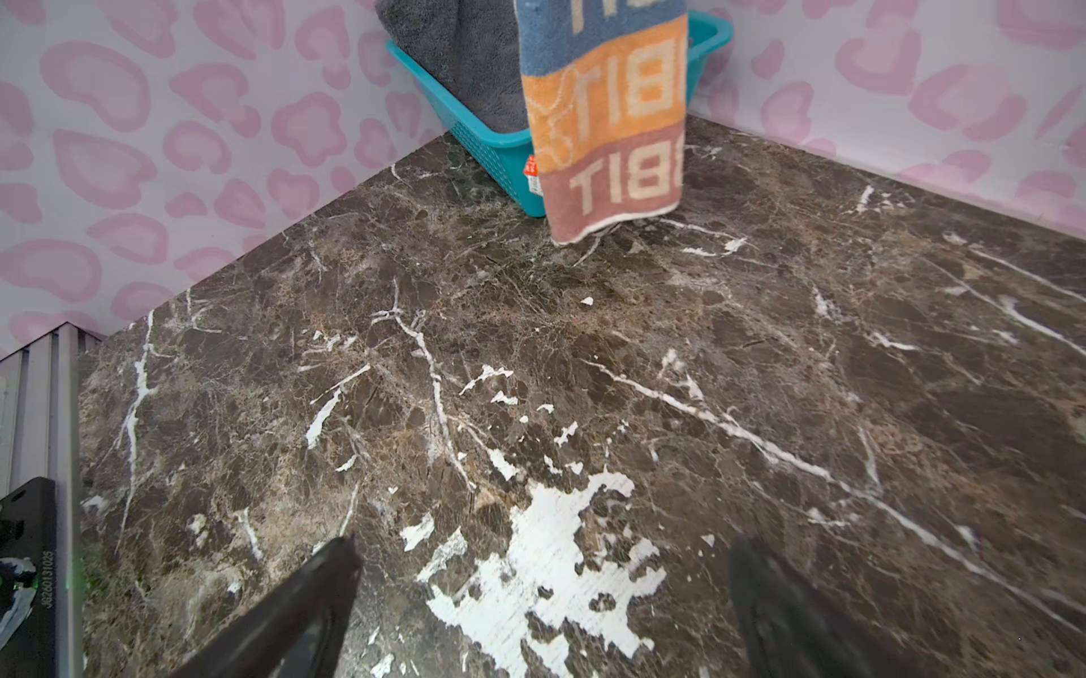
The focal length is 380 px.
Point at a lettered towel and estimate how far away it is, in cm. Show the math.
Position in the image: (611, 117)
Edge pixels: (529, 122), (684, 122)
Apparent span = 684 − 529 = 155 px
Actual span ≈ 11.4 cm
Depth = focal length × actual span / apparent span = 380 × 11.4 / 155 = 27.9 cm
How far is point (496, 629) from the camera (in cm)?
21.6
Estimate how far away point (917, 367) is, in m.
0.257
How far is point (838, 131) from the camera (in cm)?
40.0
